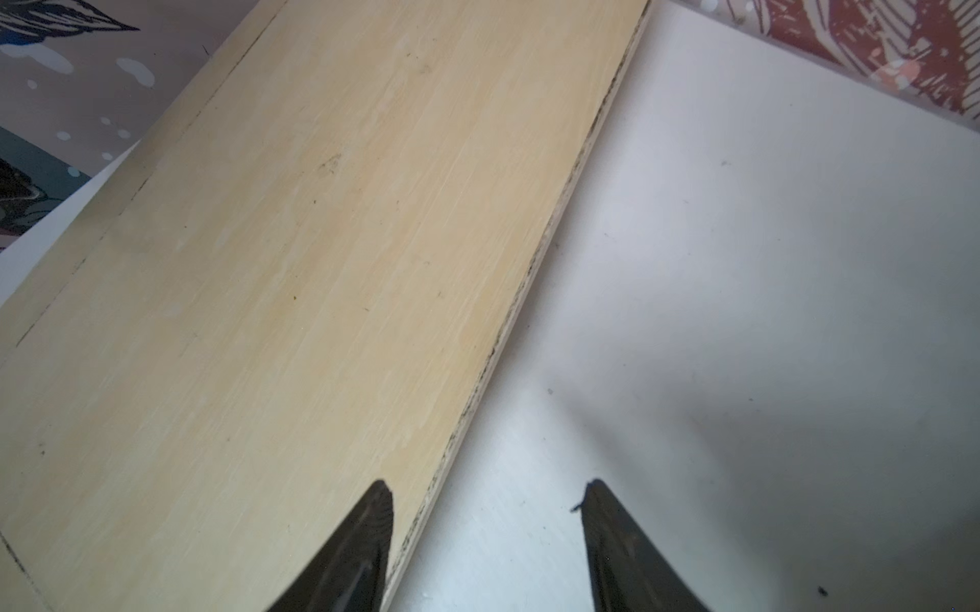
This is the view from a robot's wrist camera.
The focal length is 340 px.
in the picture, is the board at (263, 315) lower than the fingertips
no

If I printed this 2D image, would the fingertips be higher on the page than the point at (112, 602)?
yes

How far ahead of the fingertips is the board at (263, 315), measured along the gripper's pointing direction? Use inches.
4.3 in

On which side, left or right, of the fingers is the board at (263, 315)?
left

